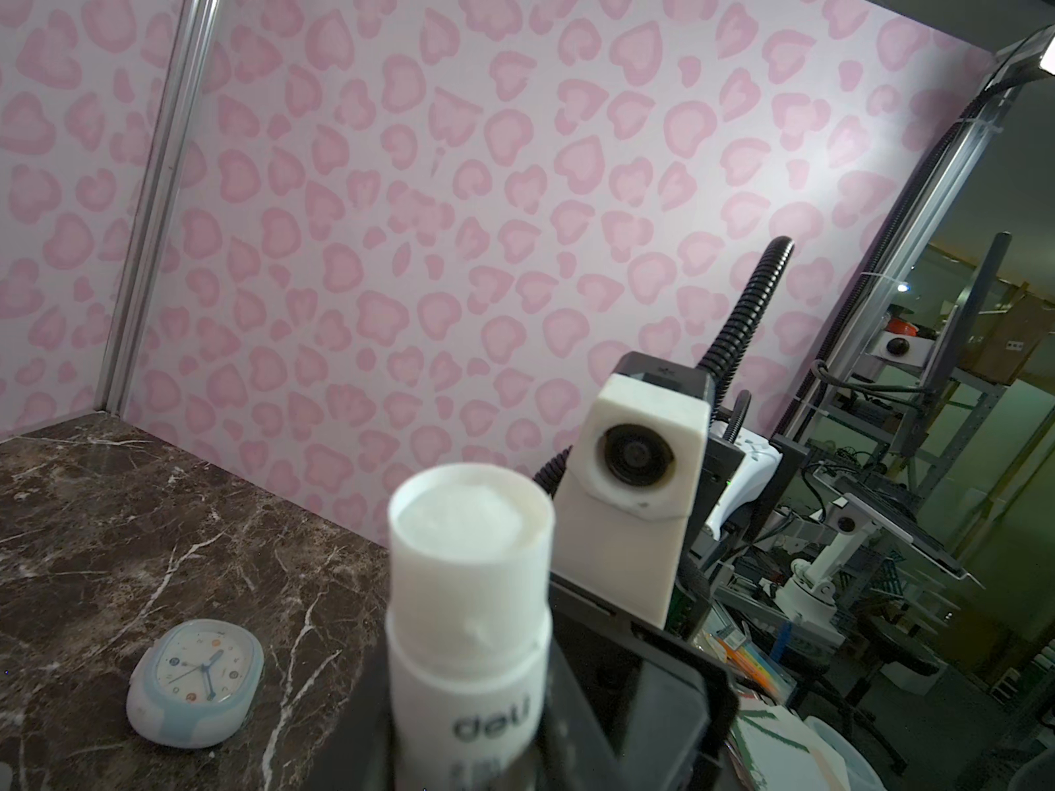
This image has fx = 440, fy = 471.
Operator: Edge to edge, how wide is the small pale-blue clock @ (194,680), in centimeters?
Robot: Around 9.9 centimetres across.
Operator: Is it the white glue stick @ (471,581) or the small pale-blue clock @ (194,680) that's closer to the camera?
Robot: It's the white glue stick.
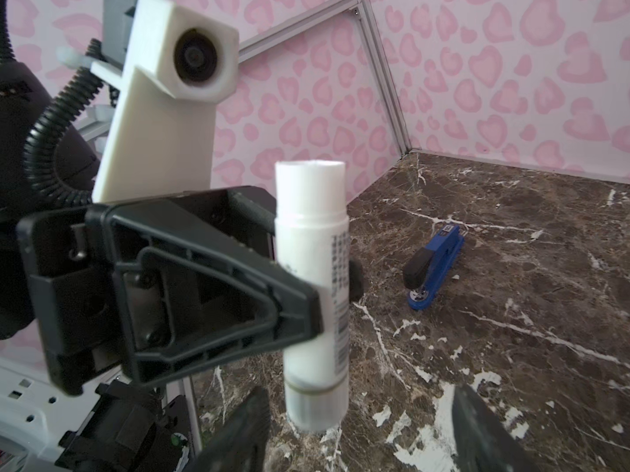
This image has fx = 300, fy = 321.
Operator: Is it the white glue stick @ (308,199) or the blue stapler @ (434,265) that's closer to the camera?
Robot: It's the white glue stick.
